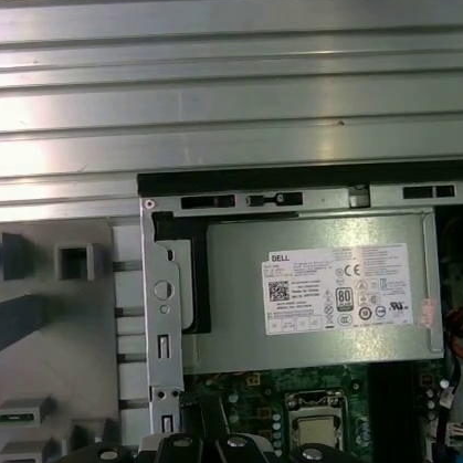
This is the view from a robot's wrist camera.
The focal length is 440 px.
Q1. More than 0.94 inches wide: is that true of the white sticker at pixel (335, 288)? Yes or no?
A1. Yes

Q2. Please, the length of the white sticker at pixel (335, 288)? A rough figure will do. Tell me briefly.
A2. My estimate is 3 inches.

